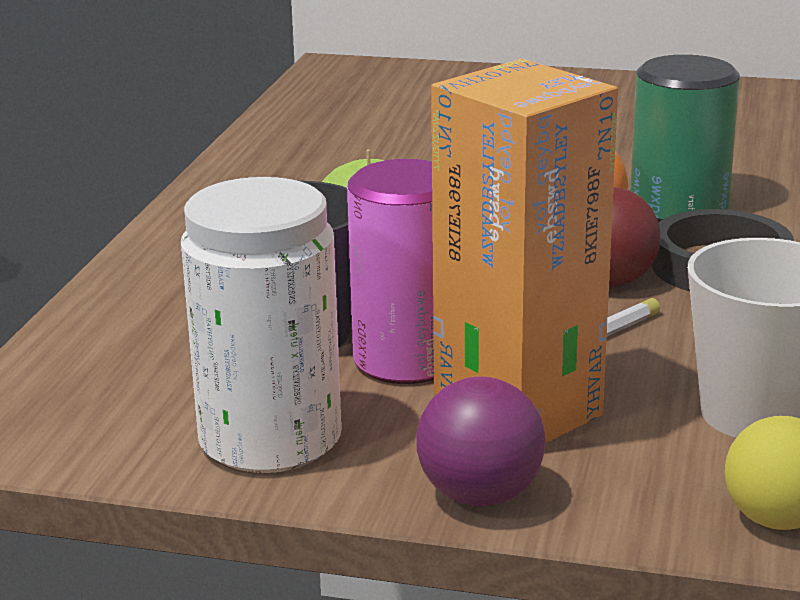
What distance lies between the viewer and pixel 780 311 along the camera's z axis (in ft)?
2.606

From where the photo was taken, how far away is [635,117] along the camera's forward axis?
1.116 metres

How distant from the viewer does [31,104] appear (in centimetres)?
354.2

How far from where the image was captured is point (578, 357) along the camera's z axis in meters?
0.840

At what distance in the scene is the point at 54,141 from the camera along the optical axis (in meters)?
3.309

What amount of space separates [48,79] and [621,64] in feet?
8.244

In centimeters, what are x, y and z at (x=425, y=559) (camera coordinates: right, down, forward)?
(1.3, 13.1, 76.9)

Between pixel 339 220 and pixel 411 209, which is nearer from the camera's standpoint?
pixel 411 209

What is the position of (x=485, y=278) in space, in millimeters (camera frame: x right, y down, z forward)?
(46, -11, 811)

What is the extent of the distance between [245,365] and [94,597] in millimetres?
1134

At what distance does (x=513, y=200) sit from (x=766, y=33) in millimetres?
729

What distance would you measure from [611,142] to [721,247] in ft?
0.368

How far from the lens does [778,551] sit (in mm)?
751

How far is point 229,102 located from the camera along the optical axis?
138.93 inches

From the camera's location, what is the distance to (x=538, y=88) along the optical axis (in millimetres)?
787

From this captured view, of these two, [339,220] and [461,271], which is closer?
[461,271]

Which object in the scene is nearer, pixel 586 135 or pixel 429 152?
pixel 586 135
